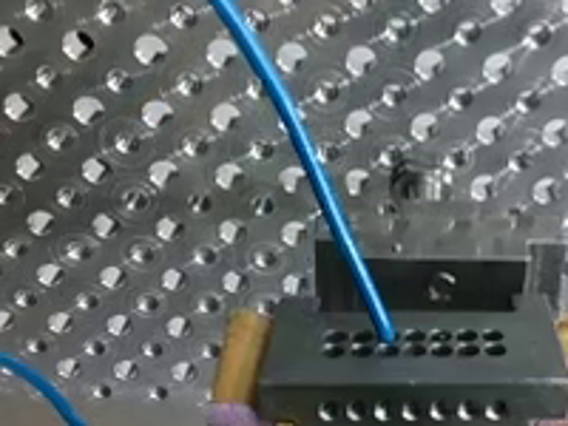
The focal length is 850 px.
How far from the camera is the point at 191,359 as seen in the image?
309mm

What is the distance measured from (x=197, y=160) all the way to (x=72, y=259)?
5.8 centimetres

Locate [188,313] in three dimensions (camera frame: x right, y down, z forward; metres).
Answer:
(-0.032, 0.034, 0.299)

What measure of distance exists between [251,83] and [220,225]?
0.051 meters

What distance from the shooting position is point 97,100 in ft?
0.863

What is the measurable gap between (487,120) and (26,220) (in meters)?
0.149

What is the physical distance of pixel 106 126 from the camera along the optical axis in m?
0.266

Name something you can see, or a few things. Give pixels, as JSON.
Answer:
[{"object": "connector", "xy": [413, 370]}, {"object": "blue cable", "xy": [254, 49]}]

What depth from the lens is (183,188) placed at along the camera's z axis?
274 millimetres

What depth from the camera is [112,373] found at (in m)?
0.316

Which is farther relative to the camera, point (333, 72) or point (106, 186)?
point (106, 186)

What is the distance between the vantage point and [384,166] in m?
0.262

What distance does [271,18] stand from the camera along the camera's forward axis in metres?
0.243

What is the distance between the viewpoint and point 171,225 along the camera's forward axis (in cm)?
28.4

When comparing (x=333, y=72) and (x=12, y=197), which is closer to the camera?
(x=333, y=72)

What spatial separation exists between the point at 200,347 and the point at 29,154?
3.38 inches

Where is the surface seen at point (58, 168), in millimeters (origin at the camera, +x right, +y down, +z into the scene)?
(-68, -13, 276)

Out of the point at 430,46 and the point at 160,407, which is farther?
the point at 160,407
